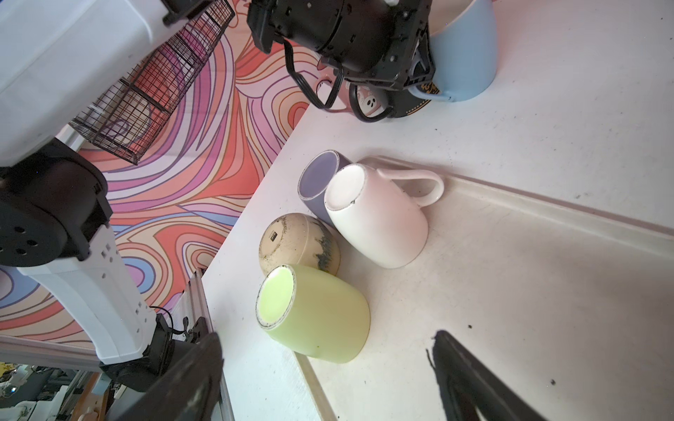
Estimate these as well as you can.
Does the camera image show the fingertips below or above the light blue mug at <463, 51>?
below
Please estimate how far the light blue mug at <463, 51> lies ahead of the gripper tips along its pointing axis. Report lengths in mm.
approx. 243 millimetres
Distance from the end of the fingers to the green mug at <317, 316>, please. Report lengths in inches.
approx. 5.0 inches
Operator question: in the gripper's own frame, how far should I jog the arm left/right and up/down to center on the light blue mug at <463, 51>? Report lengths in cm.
15.9 centimetres to the right and 11.7 centimetres up
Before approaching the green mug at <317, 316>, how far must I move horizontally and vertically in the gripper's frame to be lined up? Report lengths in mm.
4 millimetres to the left and 90 millimetres down
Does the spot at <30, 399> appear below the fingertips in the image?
yes
